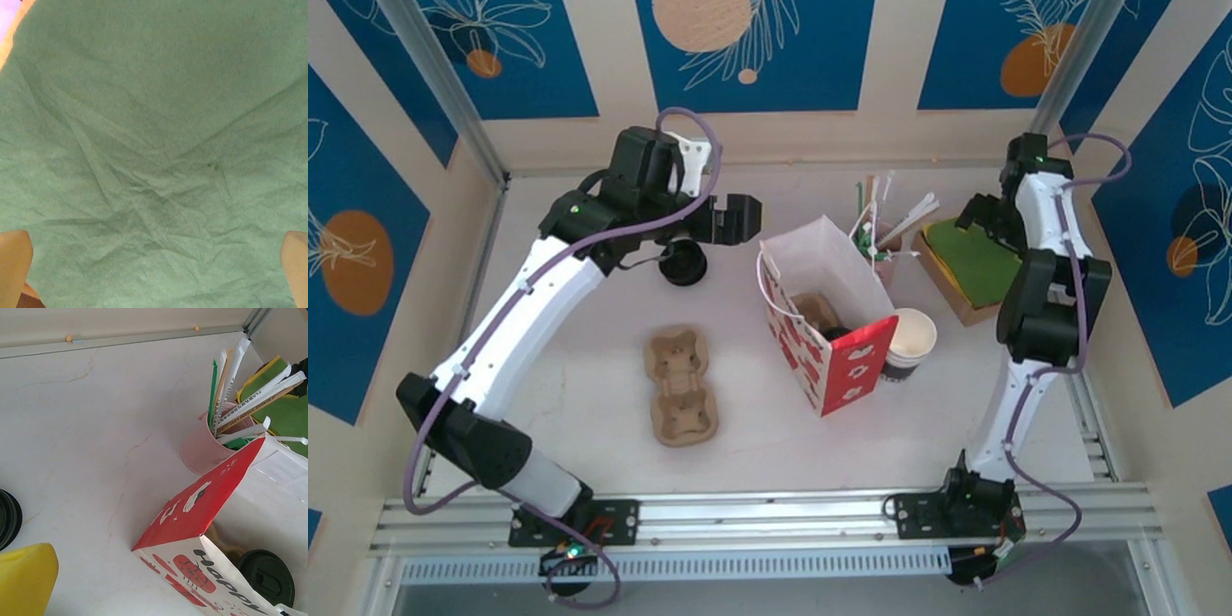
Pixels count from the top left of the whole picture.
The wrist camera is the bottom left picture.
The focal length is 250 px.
In gripper-forward terms, how far away is the takeout coffee at (266, 577) from the tips (cm)?

About 15.3 cm.

wrist cam says up or down from the gripper axis for the takeout coffee at (266, 577)?

Go down to aim at the takeout coffee at (266, 577).

Is the takeout coffee at (266, 577) leftwards compared to the claw? Yes or no?

no

